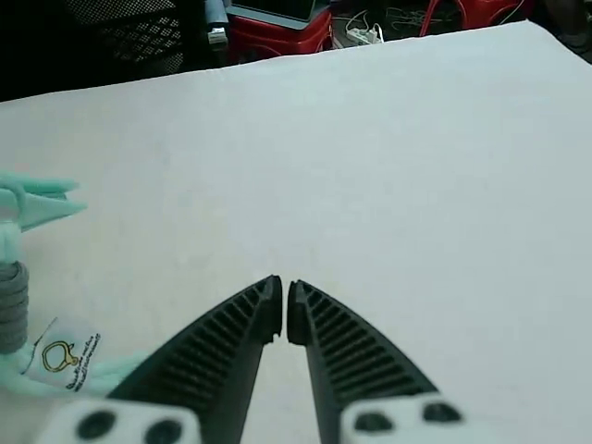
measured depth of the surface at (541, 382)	253 mm
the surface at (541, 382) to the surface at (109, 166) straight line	364 mm
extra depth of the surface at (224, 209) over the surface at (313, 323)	230 mm
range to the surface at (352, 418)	76 mm
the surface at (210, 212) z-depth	341 mm
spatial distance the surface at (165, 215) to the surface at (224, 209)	47 mm
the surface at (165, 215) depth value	336 mm
